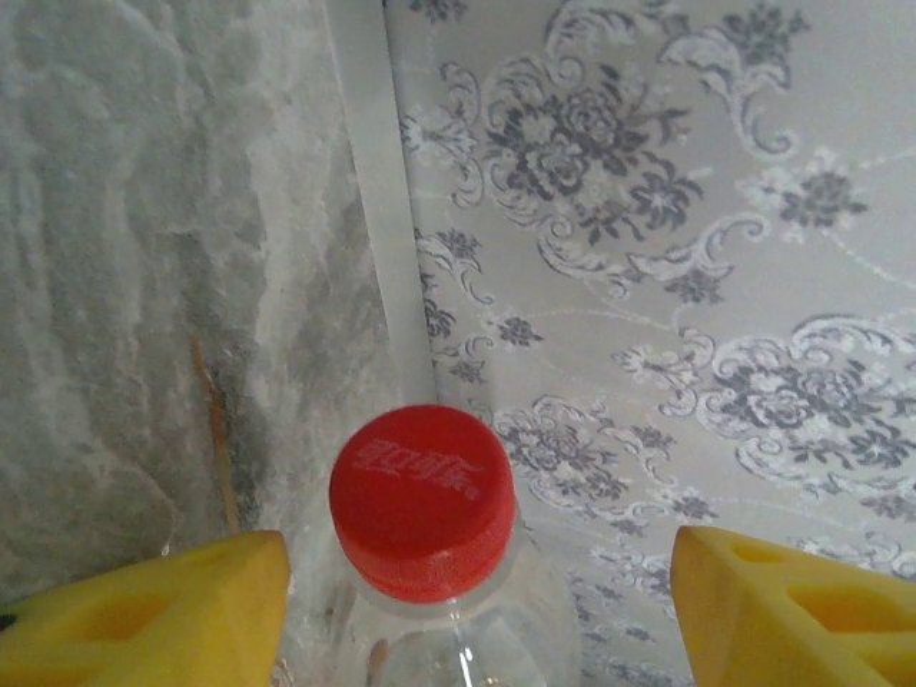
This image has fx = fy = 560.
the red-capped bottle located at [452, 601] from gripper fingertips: 0.3 inches
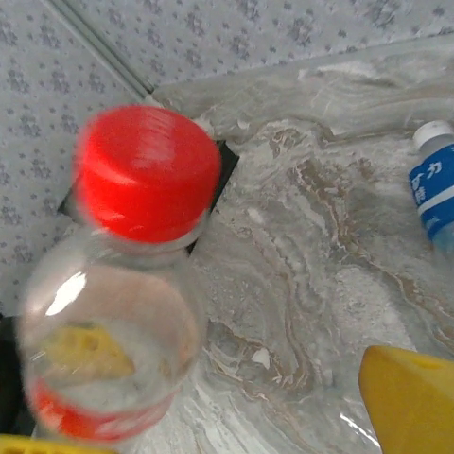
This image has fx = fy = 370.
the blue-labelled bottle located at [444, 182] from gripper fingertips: 11.8 inches
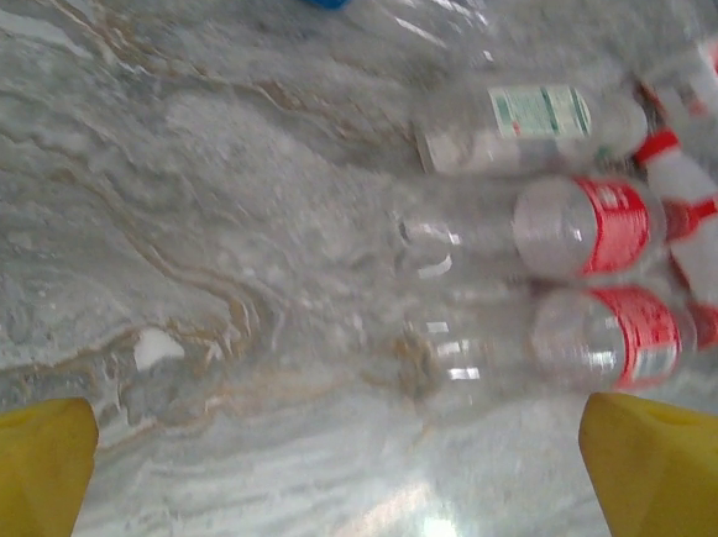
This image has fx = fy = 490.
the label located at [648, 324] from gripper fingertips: 9.6 inches
